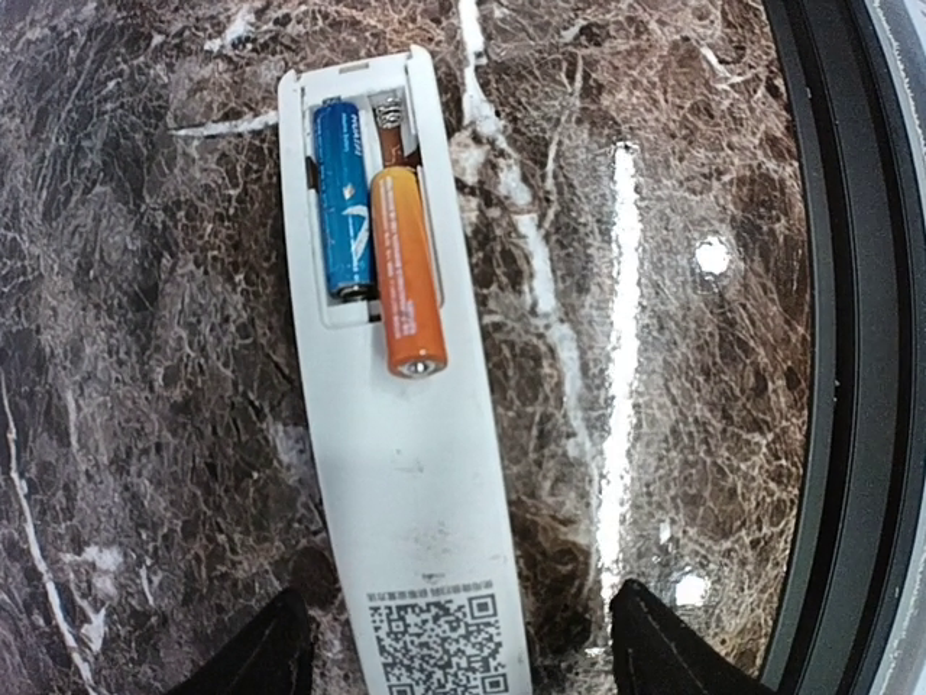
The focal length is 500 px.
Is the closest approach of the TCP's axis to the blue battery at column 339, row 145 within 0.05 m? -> no
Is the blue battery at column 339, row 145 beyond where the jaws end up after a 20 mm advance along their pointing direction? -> yes
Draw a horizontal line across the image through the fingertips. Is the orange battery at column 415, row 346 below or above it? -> The orange battery at column 415, row 346 appears above the fingertips in the image.
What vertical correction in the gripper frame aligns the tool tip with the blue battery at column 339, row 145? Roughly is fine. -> In the gripper's own frame, the vertical correction needed to align with the blue battery at column 339, row 145 is 9 cm up.
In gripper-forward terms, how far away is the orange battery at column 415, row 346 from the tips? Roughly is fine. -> The forward offset of the orange battery at column 415, row 346 from the gripper's fingertips along the gripper's axis is 1 cm.
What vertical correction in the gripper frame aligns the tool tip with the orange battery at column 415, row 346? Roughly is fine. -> The up/down move of the end effector in its own frame that lines it up with the orange battery at column 415, row 346 is 5 cm up.
